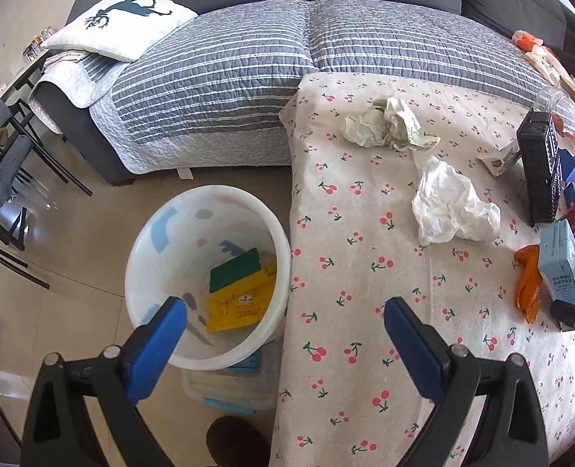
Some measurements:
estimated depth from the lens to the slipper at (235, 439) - 32.3 centimeters.
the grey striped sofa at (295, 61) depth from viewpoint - 33.6 centimeters.
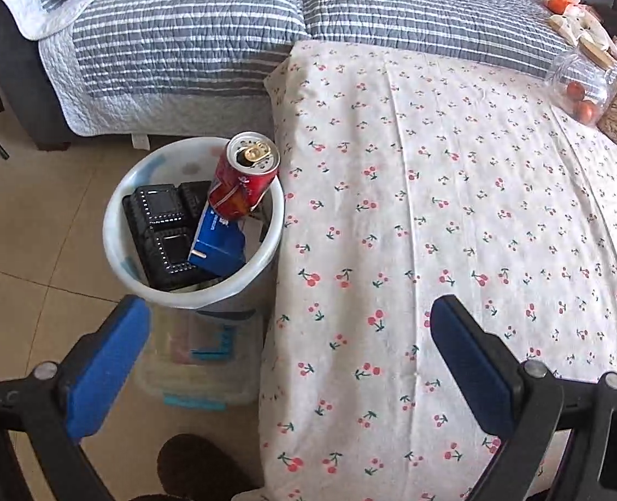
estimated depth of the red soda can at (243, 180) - 28.2 centimeters.
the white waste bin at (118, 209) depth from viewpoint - 31.4 centimeters.
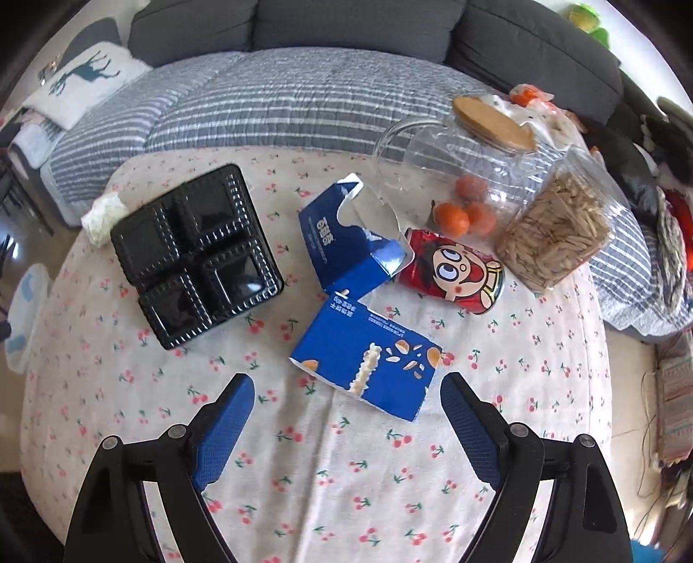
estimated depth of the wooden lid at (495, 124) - 16.6 centimeters.
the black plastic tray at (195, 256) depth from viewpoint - 15.7 centimeters.
